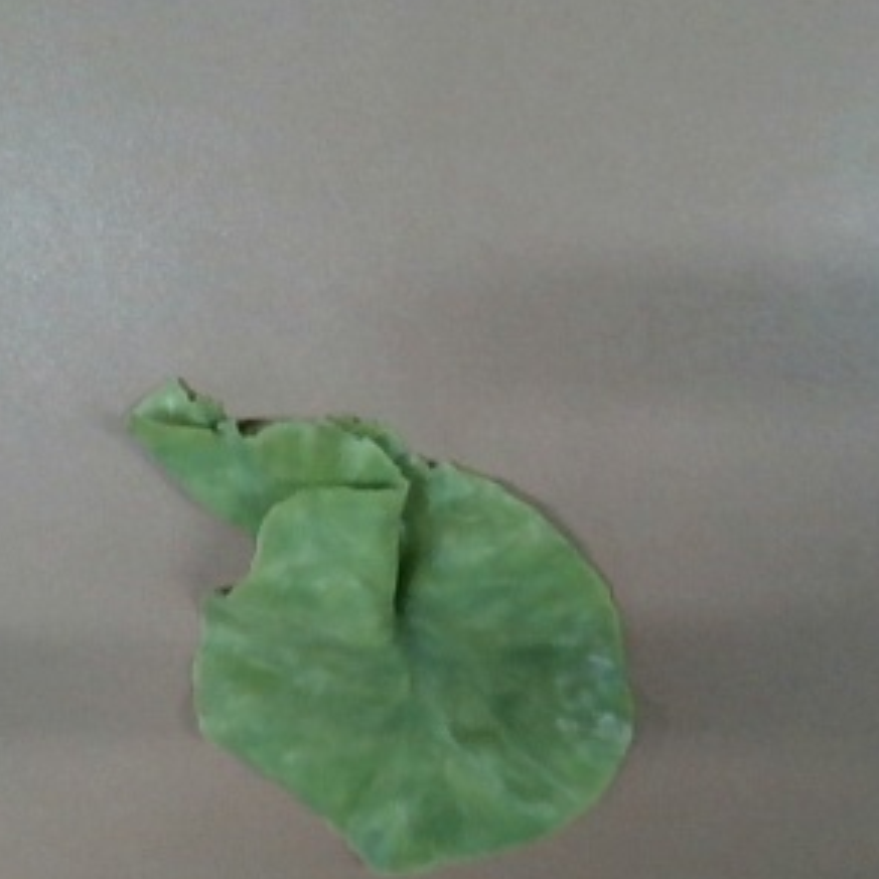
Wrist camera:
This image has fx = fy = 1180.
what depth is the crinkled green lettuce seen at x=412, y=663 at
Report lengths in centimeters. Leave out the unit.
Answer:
30.1
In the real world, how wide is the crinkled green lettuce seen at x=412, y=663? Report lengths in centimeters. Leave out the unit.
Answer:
10.0
